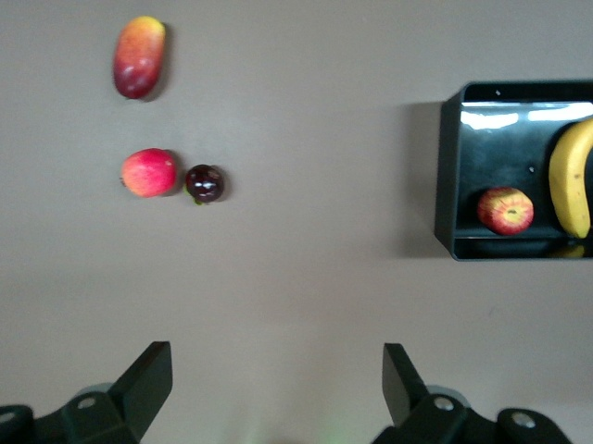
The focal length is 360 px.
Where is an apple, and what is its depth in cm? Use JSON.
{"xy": [505, 208], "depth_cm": 52.1}
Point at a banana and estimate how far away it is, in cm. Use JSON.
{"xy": [573, 147], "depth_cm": 52.7}
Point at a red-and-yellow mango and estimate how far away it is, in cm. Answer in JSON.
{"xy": [141, 42], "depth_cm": 50.9}
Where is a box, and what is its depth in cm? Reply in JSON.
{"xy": [501, 127], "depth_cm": 56.3}
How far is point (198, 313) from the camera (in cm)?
64.2
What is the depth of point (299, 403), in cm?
66.9
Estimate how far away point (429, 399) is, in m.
0.108
